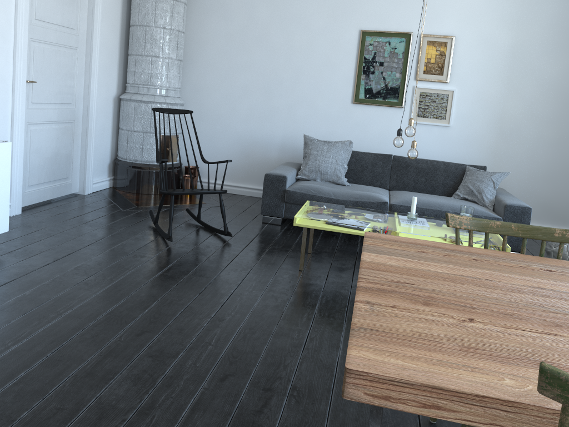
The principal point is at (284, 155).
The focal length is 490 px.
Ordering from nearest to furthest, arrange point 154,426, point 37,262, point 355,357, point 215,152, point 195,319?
point 355,357, point 154,426, point 195,319, point 37,262, point 215,152

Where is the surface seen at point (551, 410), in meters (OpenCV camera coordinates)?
(0.45, 0.43, 0.83)

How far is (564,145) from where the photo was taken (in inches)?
202

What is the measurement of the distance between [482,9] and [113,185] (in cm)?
450

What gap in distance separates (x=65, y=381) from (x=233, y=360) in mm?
695

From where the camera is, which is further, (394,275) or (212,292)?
(212,292)

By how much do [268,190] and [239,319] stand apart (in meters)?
2.07

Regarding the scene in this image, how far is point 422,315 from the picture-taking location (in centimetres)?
117

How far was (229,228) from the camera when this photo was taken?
14.3 feet

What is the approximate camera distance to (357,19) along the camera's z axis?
17.8ft

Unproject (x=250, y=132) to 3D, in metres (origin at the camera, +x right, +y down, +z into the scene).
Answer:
(-0.40, -0.27, 5.79)

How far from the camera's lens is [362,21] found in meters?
5.42

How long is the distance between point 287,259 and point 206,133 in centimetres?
265

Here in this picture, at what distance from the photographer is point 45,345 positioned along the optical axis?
218 cm

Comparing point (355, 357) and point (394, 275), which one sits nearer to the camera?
point (355, 357)

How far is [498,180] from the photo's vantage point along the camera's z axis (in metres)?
4.63

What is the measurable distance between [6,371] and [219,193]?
2.20m

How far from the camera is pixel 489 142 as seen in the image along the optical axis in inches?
208

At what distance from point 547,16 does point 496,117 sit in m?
1.13

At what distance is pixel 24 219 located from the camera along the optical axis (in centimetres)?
404

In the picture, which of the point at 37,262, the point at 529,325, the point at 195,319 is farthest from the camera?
the point at 37,262

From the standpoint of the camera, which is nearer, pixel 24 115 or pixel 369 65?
pixel 24 115

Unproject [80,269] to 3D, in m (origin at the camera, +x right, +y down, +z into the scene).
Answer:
(-1.29, 0.72, 3.09)
